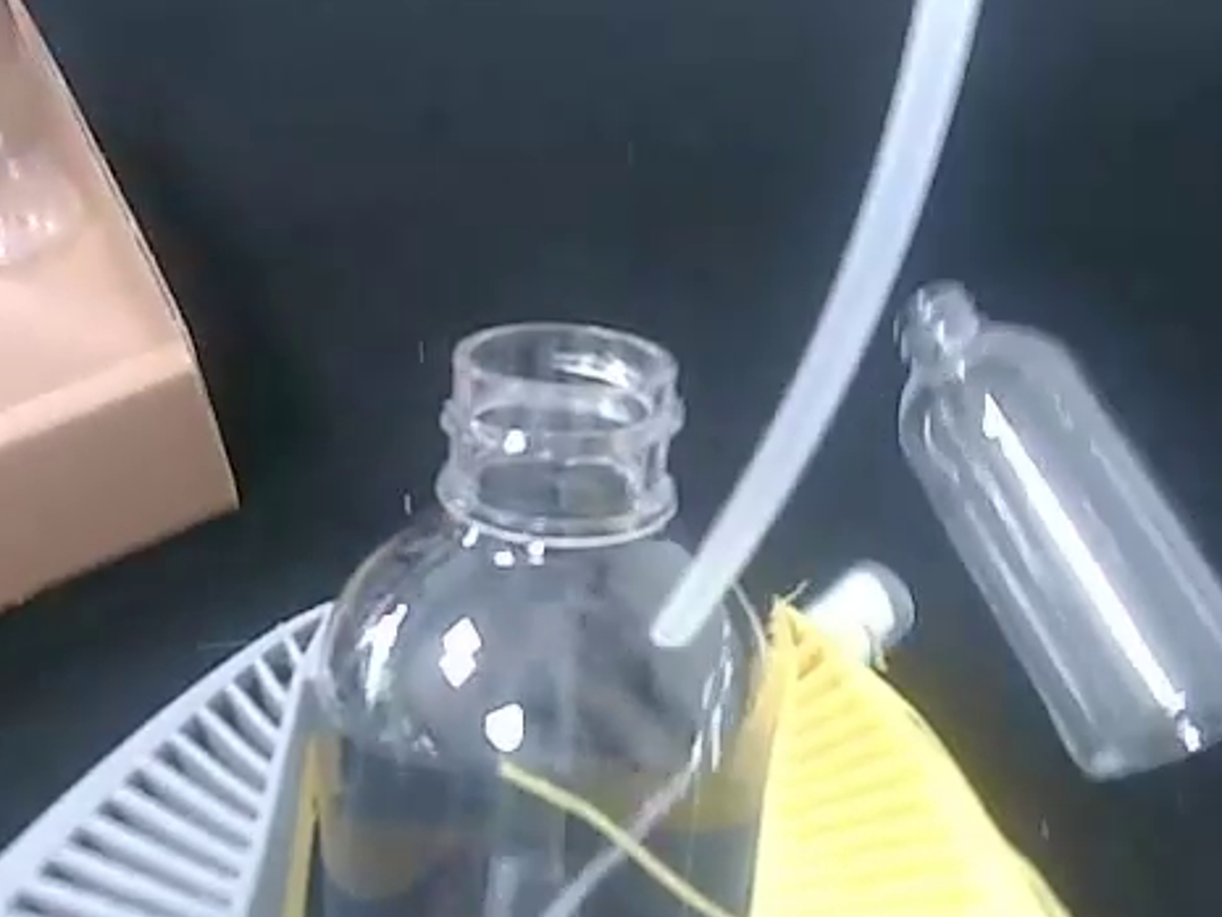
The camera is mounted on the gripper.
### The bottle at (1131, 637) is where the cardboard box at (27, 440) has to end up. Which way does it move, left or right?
right

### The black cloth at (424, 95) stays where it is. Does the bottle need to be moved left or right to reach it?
left

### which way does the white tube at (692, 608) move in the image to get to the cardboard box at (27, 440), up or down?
up

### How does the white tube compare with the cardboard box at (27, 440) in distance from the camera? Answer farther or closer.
closer

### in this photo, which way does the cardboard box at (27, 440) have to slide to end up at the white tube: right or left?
right

